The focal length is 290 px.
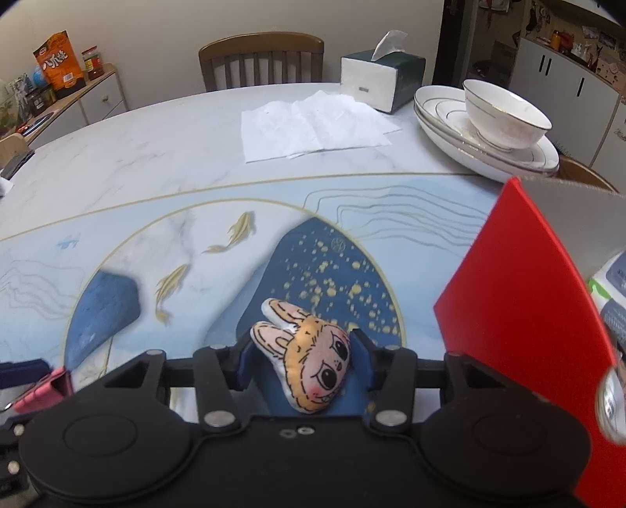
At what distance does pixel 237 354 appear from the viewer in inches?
4.17

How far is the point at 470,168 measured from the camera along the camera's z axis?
10.32 inches

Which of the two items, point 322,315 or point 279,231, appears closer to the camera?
point 322,315

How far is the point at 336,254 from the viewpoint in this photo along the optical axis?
0.695 ft

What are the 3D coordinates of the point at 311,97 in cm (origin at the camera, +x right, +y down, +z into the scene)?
(0.7, -25.1, 38.0)

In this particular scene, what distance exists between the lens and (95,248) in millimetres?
220

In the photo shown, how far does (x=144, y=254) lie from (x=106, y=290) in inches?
1.78

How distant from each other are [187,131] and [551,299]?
41.4 centimetres

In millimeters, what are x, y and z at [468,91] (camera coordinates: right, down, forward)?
(170, -185, 230)

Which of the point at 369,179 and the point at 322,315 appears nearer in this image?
the point at 322,315

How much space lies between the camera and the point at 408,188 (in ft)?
0.85

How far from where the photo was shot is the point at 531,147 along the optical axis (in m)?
0.25

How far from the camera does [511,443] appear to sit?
0.132 ft

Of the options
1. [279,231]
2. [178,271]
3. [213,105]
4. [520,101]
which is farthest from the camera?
[213,105]

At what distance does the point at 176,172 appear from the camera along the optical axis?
0.926ft

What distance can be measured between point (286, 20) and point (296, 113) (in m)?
0.81

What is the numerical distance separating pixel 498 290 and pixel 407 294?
81 mm
